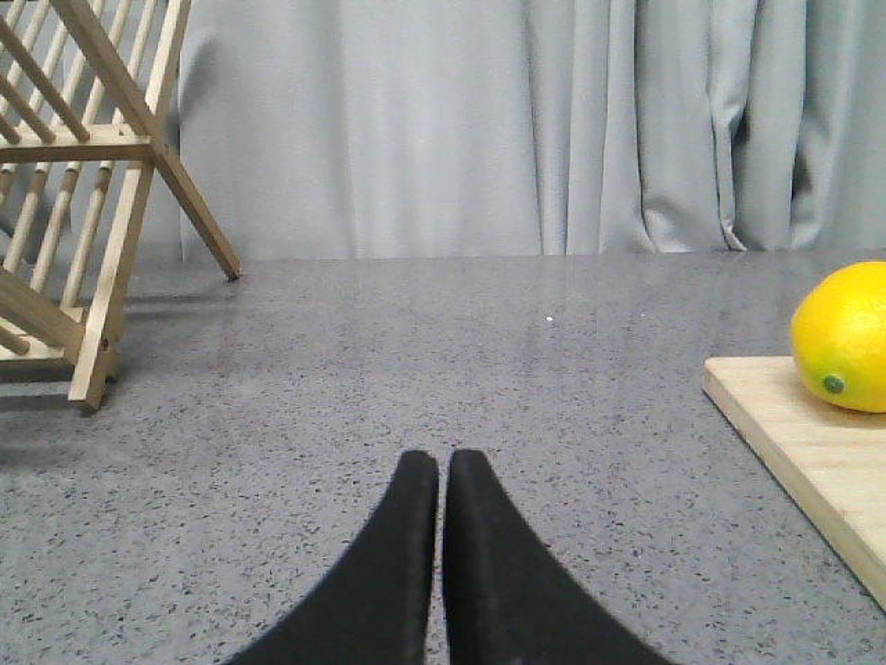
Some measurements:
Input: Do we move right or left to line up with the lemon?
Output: right
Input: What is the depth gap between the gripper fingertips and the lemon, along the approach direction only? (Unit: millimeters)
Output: 189
